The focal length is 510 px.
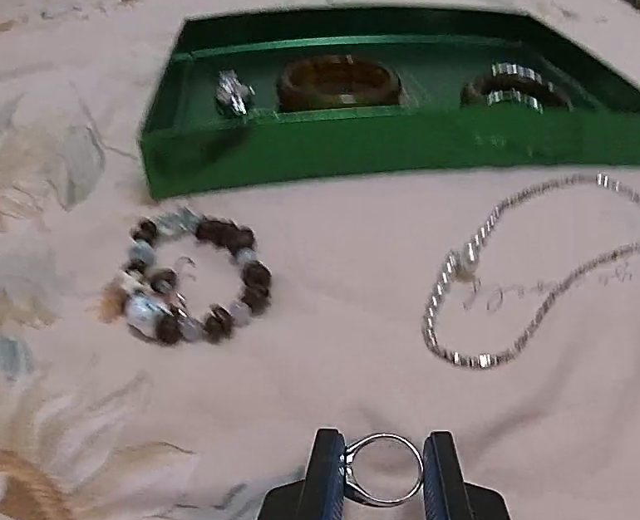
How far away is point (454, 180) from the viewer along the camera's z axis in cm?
23.9

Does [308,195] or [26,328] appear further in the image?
[308,195]

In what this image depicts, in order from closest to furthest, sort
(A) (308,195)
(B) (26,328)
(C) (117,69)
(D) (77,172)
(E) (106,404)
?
(E) (106,404) → (B) (26,328) → (A) (308,195) → (D) (77,172) → (C) (117,69)

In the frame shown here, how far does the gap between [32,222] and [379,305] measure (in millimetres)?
170

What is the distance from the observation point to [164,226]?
0.212 metres

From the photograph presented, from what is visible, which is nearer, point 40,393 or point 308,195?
point 40,393

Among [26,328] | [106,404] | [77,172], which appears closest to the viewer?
[106,404]

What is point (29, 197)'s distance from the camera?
236 millimetres

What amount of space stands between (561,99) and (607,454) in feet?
0.803

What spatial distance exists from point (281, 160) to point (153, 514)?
15.9 centimetres

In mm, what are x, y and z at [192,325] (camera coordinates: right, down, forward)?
(-44, 22, 171)

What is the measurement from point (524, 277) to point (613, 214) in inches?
3.09

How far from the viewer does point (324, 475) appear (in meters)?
0.096

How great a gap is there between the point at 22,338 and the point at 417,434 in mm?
146

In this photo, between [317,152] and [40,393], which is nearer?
[40,393]

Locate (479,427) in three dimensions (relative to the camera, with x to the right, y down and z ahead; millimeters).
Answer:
(48, 50, 144)

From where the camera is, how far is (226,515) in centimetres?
12.5

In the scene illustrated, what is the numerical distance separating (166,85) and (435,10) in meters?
0.243

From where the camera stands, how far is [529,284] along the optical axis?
187 mm

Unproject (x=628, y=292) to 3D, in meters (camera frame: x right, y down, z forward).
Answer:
(0.125, 0.011, 0.182)

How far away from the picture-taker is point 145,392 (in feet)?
0.507

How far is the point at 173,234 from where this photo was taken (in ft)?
0.688

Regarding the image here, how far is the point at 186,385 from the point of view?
0.157 meters
